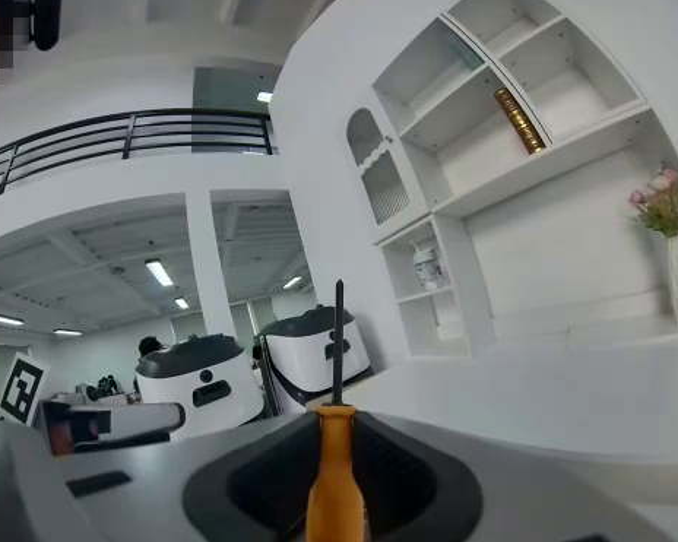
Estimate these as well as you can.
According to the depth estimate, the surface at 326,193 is one hundred sixty-four centimetres from the camera.
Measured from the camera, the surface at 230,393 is eighty-one centimetres away.
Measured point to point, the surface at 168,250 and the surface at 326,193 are two hundred forty-four centimetres apart.
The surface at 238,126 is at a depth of two hundred thirty-six centimetres.
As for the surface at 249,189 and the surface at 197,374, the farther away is the surface at 249,189.
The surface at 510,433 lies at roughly twenty-five centimetres from the camera.
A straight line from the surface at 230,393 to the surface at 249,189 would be one hundred eighty-one centimetres long.
